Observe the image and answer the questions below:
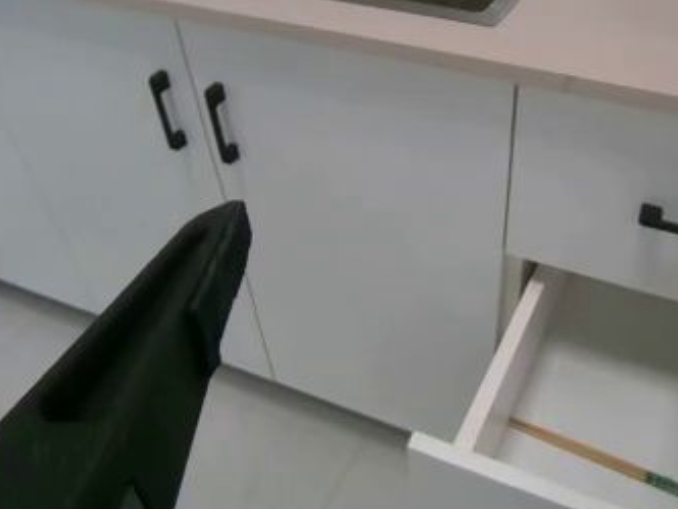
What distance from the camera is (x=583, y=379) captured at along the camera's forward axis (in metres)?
0.799

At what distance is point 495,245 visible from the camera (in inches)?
28.74

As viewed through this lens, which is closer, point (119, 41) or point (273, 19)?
point (273, 19)

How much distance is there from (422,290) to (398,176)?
16.7cm

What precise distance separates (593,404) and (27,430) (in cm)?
78.8

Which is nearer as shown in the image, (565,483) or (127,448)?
(127,448)

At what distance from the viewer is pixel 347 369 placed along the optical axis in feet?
3.383

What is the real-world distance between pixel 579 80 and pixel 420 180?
223 millimetres

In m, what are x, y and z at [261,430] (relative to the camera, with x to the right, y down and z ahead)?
(-0.127, 0.305, 1.192)

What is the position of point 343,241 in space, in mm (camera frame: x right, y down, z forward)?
(9, -16, 851)

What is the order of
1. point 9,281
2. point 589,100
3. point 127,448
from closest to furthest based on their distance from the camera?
point 127,448
point 589,100
point 9,281

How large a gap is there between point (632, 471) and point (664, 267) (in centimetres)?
24.4

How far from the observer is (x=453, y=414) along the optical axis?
0.974m

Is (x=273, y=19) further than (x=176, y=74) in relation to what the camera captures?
No

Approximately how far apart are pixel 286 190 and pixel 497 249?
0.275 metres

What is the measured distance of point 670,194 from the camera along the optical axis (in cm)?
58.5

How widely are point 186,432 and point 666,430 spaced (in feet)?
2.537

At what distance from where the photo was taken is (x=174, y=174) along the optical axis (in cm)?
93.6

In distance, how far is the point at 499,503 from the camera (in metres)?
0.553

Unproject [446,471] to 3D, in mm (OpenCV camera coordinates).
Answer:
(93, 186, 561)

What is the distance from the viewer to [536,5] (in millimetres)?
675

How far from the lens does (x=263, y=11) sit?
70.2cm

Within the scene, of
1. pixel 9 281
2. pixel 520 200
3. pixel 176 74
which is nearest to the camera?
pixel 520 200
